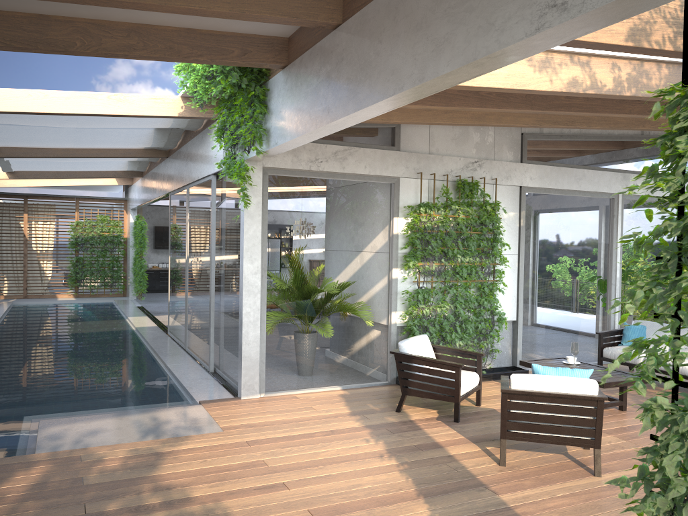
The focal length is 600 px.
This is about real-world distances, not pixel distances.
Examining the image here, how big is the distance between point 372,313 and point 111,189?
13.8m

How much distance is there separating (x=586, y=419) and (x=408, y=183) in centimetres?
386

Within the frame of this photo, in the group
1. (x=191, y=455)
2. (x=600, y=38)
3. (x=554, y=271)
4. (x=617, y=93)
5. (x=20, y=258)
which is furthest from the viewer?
(x=20, y=258)

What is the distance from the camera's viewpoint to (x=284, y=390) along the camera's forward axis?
23.1 ft

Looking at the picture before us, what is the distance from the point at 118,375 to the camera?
824cm

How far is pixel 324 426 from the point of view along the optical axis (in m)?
5.83

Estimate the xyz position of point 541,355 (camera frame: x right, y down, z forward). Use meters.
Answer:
(2.90, 1.42, 8.74)

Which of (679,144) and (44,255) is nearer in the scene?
(679,144)

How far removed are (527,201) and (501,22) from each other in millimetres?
6072

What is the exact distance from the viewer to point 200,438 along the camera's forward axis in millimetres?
5403

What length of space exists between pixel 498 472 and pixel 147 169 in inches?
480

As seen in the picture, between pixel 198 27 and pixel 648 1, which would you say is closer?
pixel 648 1

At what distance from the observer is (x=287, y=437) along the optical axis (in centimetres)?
547

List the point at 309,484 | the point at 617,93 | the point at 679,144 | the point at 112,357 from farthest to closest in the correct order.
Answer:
1. the point at 112,357
2. the point at 617,93
3. the point at 309,484
4. the point at 679,144

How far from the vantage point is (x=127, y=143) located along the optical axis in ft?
34.0

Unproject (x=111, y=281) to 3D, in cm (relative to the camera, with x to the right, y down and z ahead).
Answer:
(-724, 72, 1859)

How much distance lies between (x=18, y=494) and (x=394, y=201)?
5061 millimetres

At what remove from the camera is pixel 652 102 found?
24.7 ft

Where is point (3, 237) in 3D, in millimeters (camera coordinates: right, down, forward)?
(-10224, -614, 17866)

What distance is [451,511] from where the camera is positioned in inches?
158

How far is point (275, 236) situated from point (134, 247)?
37.2 ft

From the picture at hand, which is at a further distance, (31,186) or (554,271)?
(31,186)

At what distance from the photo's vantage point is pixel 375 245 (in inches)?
296
